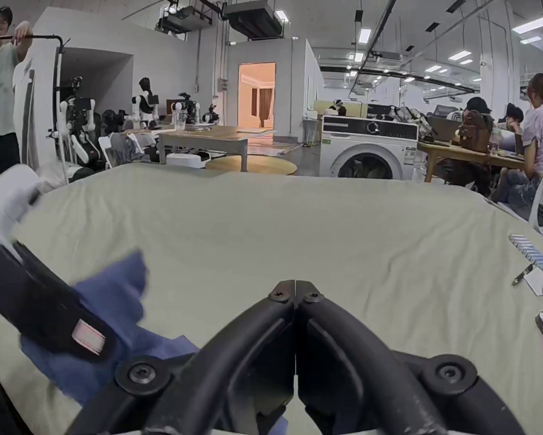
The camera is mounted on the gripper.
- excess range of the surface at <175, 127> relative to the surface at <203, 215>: 0.599 metres
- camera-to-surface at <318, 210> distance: 0.629 metres
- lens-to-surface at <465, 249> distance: 0.384 metres
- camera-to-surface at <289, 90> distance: 5.329 metres
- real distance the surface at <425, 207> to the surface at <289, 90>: 5.815 metres
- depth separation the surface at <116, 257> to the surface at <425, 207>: 0.236 metres
